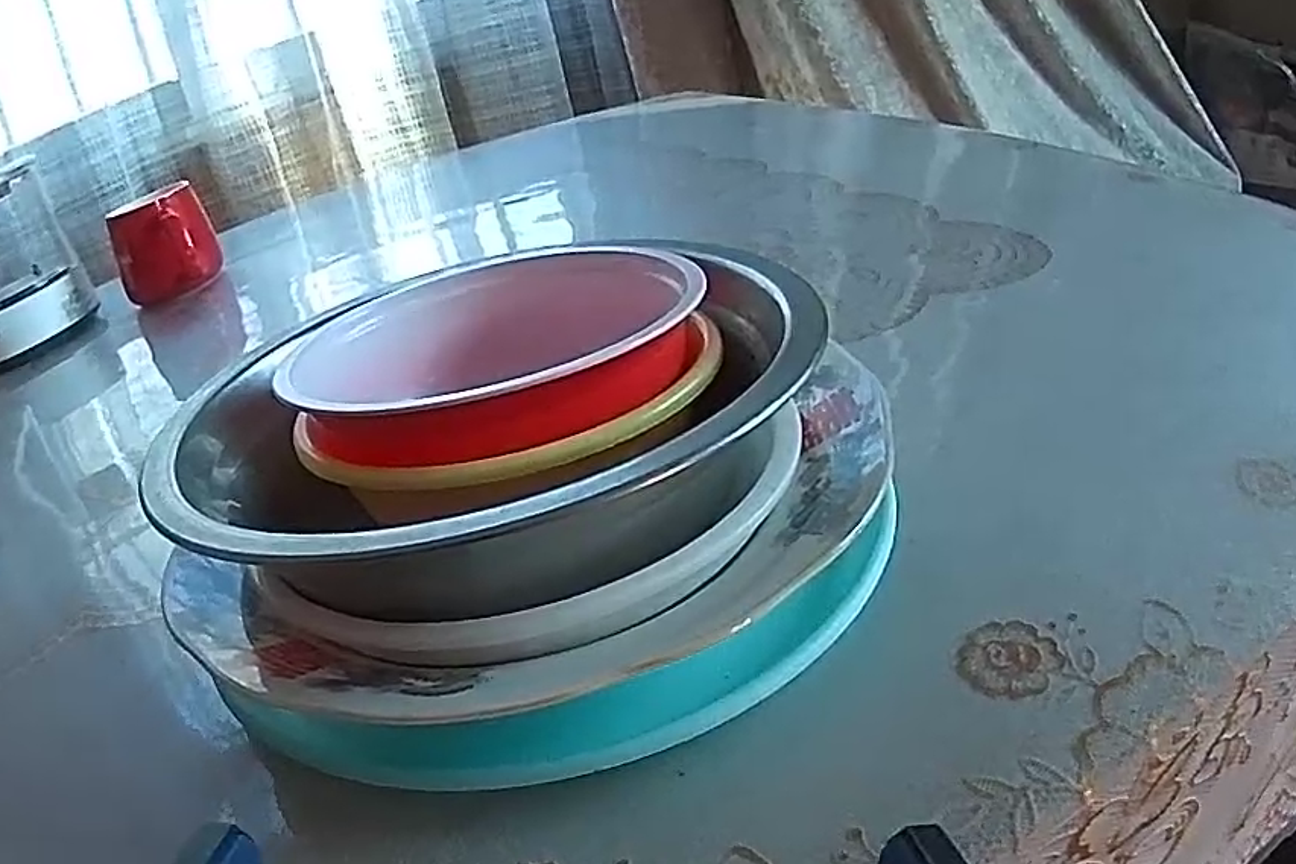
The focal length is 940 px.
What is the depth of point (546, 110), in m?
1.214
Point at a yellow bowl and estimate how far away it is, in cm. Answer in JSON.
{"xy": [398, 495], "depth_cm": 21.2}
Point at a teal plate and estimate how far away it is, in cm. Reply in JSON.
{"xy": [643, 715], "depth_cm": 18.6}
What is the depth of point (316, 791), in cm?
22.1
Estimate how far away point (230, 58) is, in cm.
110.8
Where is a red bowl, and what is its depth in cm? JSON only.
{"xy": [515, 421], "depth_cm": 20.0}
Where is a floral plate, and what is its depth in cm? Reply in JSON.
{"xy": [221, 618], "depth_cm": 22.4}
